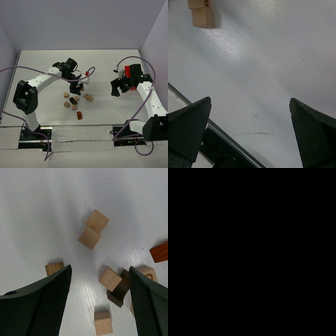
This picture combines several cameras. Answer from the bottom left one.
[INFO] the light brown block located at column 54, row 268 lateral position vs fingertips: 9 centimetres to the left.
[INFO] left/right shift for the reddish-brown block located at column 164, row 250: 11 centimetres to the right.
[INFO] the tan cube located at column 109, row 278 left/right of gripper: Right.
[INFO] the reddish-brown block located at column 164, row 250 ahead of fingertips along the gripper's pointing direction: 8 centimetres.
